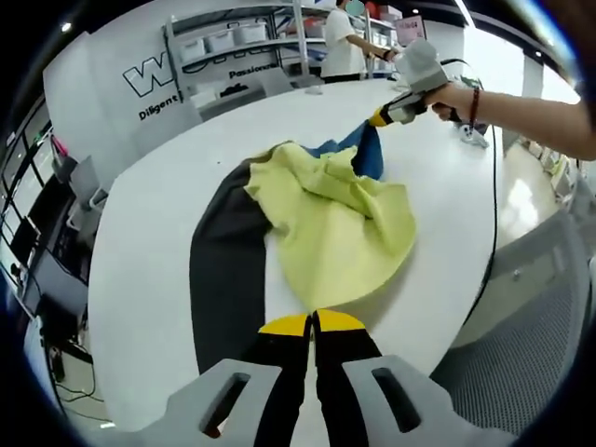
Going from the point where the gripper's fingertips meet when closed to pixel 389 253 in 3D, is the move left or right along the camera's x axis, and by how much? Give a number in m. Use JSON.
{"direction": "right", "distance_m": 0.111}

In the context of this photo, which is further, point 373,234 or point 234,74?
point 234,74

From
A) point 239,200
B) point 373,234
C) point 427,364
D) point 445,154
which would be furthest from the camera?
point 445,154

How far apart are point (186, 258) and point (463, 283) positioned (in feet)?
1.360

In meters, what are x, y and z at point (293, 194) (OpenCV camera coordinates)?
(-0.014, -0.046, 0.310)

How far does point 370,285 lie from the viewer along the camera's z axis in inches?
8.05

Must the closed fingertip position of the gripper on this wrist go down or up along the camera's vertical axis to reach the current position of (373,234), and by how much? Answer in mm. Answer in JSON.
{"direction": "up", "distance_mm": 36}

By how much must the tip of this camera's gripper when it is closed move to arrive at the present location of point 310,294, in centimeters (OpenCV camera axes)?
(1.1, 2.7, 8.1)

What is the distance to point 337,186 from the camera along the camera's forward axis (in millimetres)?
278

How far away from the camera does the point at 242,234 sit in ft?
0.952

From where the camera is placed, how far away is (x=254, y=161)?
0.415 m

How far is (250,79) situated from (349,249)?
2.349m

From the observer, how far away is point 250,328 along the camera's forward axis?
0.200 m

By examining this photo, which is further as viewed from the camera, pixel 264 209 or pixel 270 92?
pixel 270 92

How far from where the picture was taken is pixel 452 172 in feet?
1.143

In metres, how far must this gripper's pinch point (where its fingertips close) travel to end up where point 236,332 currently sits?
0.130

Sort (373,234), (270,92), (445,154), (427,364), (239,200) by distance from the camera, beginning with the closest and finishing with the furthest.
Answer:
(427,364) → (373,234) → (239,200) → (445,154) → (270,92)

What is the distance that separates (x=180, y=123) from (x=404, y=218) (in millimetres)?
1204

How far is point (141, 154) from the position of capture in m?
0.782

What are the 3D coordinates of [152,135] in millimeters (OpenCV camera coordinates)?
(-848, -494, 792)

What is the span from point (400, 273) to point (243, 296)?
200 mm

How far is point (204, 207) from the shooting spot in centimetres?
35.6

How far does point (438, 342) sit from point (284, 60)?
3.336 metres

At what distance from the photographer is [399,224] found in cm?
24.3

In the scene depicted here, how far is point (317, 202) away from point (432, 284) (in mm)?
201

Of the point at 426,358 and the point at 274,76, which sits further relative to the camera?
the point at 274,76

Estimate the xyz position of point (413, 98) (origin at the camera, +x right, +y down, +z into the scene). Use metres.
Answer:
(0.167, -0.189, 0.221)
